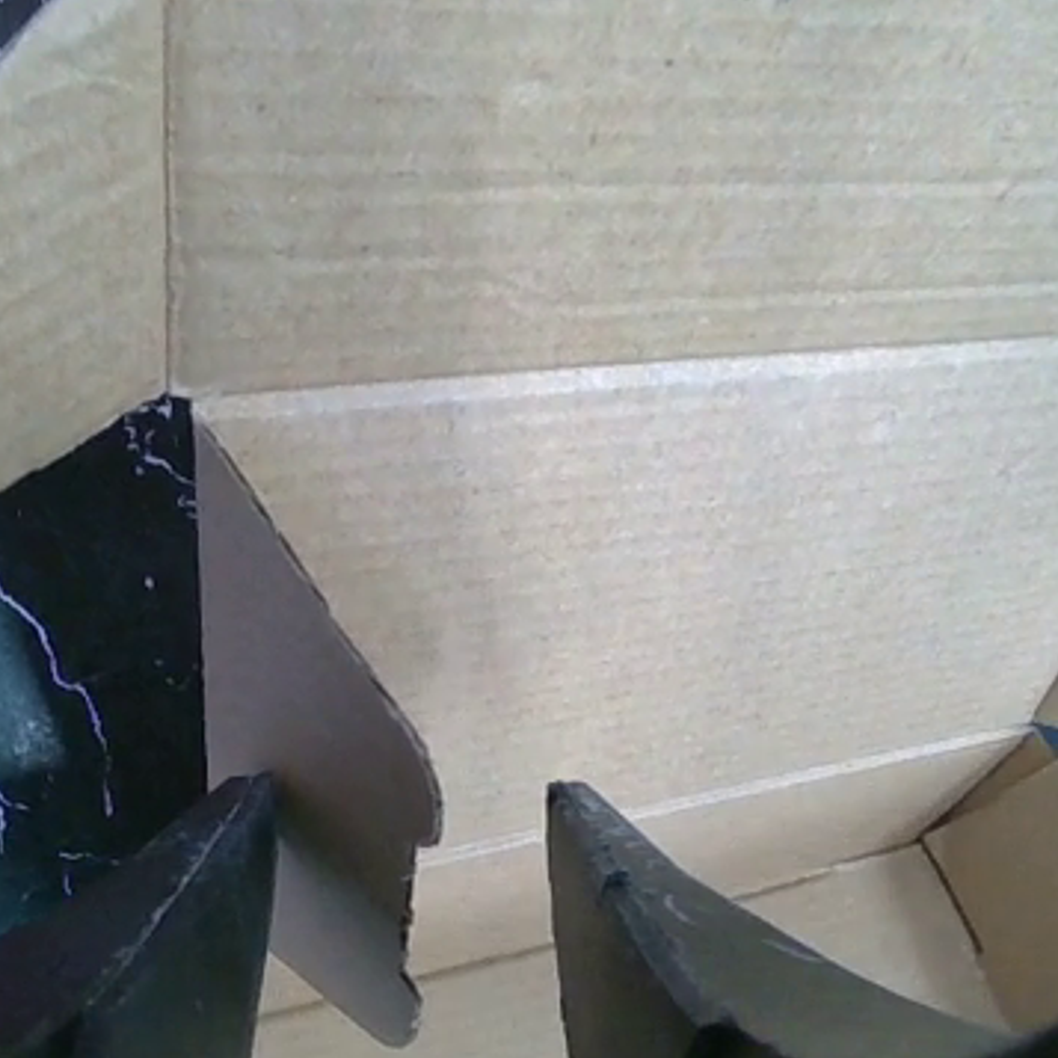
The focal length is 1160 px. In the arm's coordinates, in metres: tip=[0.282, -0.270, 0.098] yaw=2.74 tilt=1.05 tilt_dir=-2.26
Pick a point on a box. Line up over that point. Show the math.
Box: pixel (730, 454)
Going straight down, the gripper lands at: (217, 802)
Error right in the picture ≈ 0.037 m
Error up in the picture ≈ 0.047 m
Picture right, in the arm's axes = (cos(yaw), sin(yaw)) = (cos(2.74), sin(2.74)) = (-0.920, 0.391)
Picture up, in the arm's axes = (-sin(yaw), cos(yaw)) = (-0.391, -0.920)
Move = error right * picture right + error up * picture up = 0.037 * (-0.920, 0.391) + 0.047 * (-0.391, -0.920) = (-0.052, -0.029) m
New position = tip + move = (0.282, -0.270) + (-0.052, -0.029) = (0.230, -0.299) m
Length of the move = sqrt((-0.052)^2 + (-0.029)^2) = 0.060 m
Lined up to begin with (within 0.02 m)? 0.060 >= 0.02, so no
